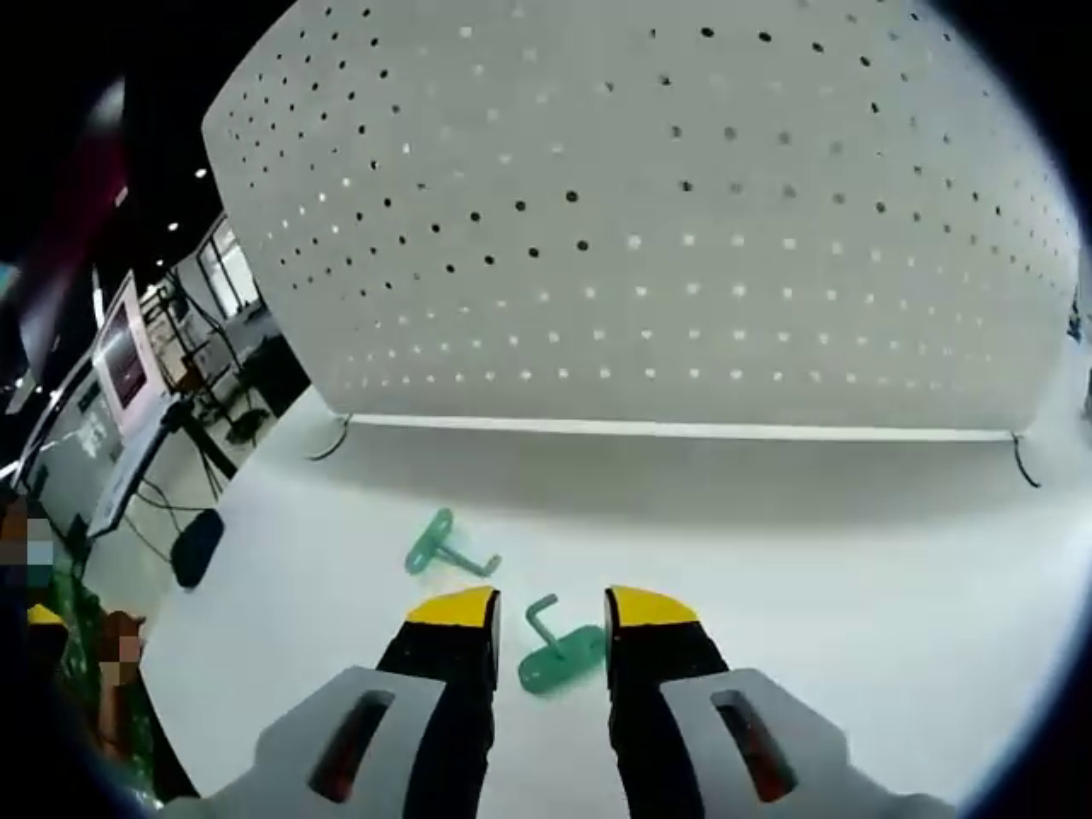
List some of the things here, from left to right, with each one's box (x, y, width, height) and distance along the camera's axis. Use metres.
- green plastic hook: [404, 507, 98, 71]; 0.191 m
- green plastic hook: [519, 594, 87, 100]; 0.135 m

